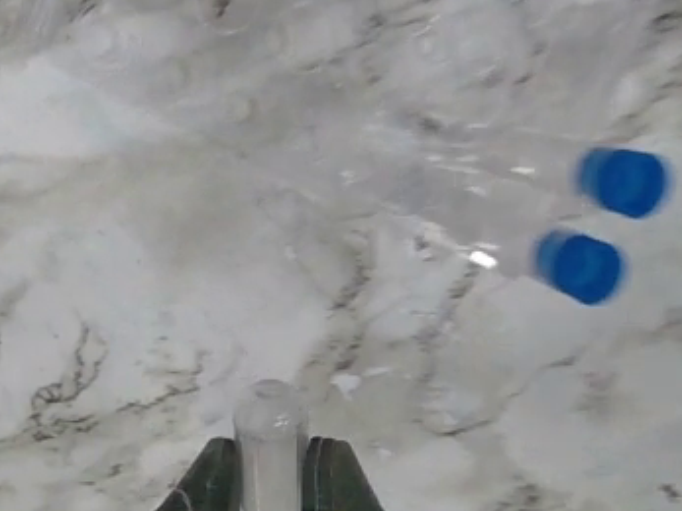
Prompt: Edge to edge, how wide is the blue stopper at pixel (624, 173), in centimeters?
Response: It's about 1.2 centimeters across.

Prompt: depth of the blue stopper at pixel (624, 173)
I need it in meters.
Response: Estimated at 0.164 meters.

